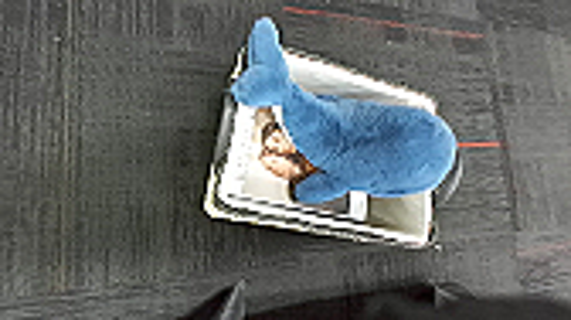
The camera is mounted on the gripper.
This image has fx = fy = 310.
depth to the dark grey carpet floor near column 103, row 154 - 0.542 m.
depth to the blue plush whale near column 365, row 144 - 0.475 m.
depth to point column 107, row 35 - 0.570 m.
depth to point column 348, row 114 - 0.489 m.
